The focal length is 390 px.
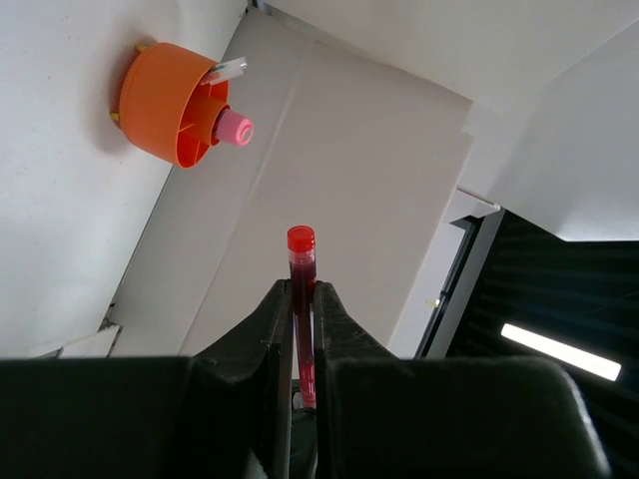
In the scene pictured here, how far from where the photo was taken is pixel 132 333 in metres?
0.823

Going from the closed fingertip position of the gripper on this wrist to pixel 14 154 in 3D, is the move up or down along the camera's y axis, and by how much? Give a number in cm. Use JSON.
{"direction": "up", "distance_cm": 10.4}

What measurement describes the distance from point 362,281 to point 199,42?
0.541 m

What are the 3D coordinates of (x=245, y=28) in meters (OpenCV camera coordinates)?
(-0.168, -0.471, 0.842)

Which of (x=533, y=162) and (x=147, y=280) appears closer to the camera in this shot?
(x=147, y=280)

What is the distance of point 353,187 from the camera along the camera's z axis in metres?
0.837

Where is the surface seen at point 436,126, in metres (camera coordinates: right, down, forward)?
(0.244, -0.253, 0.829)

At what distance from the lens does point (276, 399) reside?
0.076 m

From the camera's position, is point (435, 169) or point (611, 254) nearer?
point (435, 169)

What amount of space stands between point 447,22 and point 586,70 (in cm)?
24.1

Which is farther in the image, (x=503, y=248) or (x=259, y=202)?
(x=503, y=248)

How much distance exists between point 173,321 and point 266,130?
17.90 inches

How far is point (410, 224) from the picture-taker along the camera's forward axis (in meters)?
0.832

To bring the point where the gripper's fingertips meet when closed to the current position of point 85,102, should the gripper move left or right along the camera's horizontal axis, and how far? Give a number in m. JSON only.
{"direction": "left", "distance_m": 0.260}

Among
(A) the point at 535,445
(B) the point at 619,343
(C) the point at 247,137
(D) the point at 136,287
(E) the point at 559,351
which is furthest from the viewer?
(E) the point at 559,351

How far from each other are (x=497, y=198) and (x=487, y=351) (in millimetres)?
2842

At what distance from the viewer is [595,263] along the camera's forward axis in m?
2.910

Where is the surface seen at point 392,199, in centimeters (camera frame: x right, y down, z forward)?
(15.0, -9.8, 83.4)

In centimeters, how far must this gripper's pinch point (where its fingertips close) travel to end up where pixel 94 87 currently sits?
43.0

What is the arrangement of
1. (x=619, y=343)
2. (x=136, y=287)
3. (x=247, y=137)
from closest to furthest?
(x=247, y=137), (x=136, y=287), (x=619, y=343)

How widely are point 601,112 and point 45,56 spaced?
85.3 centimetres

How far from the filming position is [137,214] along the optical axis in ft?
2.244

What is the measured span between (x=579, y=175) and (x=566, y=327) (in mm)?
2486

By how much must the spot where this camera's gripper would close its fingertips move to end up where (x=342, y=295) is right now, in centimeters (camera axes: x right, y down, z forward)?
(5.0, 9.2, 68.7)

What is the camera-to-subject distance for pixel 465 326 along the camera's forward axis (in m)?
4.364

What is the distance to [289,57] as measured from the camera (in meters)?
0.847

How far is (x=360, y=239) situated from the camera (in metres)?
0.836
